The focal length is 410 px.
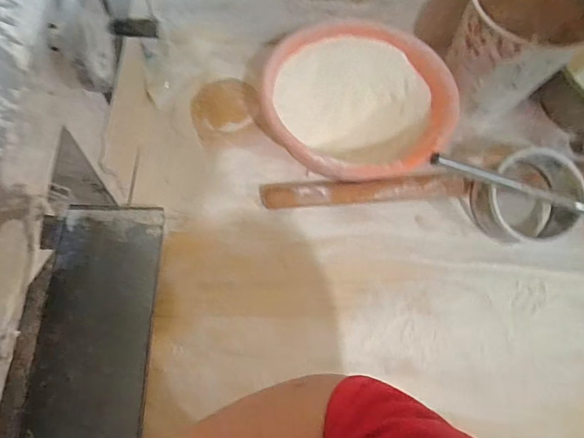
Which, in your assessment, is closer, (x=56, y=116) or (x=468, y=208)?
(x=56, y=116)

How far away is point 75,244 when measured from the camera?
56.0 cm

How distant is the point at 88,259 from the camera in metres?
0.55

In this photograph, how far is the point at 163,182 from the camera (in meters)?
0.62

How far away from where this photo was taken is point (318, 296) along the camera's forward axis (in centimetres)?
57.3

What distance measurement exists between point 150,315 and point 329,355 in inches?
9.64

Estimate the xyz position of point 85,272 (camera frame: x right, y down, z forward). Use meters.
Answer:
(-0.289, 0.075, 0.547)

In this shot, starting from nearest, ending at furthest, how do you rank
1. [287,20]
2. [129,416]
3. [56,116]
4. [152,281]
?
[56,116] < [129,416] < [152,281] < [287,20]

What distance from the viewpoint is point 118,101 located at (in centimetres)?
62.4

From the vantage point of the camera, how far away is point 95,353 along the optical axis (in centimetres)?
51.0

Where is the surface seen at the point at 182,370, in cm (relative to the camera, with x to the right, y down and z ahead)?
(-14.2, 19.5, 51.8)

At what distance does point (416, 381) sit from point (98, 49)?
21.12 inches

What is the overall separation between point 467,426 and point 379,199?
30.5 centimetres

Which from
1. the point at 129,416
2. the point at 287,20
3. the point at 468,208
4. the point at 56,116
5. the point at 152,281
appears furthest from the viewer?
the point at 287,20

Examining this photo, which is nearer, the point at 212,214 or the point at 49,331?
the point at 49,331

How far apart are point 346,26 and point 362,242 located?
1.069ft

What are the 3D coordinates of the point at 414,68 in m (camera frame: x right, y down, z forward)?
(0.180, -0.225, 0.642)

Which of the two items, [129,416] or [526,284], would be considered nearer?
[129,416]

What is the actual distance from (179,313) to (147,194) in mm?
193

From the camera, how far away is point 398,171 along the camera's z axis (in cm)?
57.3

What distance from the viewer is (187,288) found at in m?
0.55

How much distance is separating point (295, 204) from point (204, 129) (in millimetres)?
205

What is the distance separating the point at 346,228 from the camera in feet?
2.03
